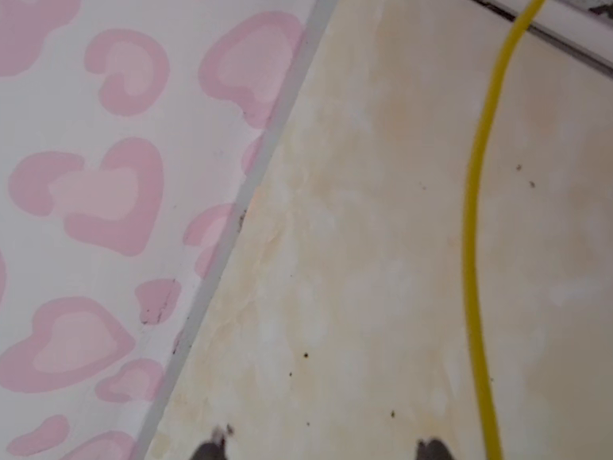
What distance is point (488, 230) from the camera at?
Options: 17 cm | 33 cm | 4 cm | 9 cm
17 cm
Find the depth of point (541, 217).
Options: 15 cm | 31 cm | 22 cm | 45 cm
15 cm
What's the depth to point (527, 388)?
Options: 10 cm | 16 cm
16 cm
